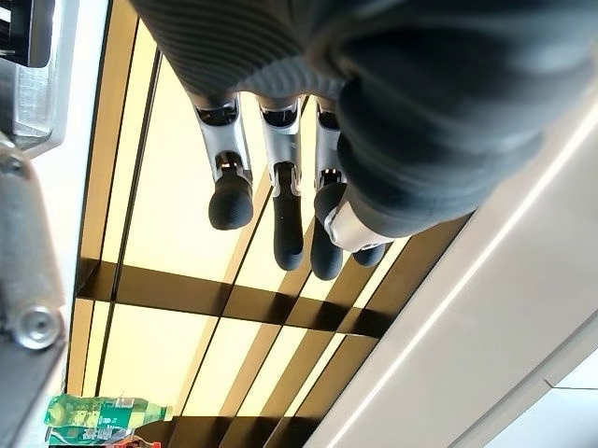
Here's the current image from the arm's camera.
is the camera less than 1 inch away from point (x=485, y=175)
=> Nope.
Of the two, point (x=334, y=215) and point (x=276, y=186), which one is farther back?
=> Point (x=276, y=186).
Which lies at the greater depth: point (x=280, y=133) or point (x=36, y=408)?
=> Point (x=280, y=133).
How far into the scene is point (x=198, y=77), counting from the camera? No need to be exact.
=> 3 inches.
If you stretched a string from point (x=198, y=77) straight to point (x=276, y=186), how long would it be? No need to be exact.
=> 3 inches.
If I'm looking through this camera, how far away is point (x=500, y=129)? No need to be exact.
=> 2 inches.
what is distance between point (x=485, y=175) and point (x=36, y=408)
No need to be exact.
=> 6 inches.
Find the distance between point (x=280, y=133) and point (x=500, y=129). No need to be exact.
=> 4 inches.
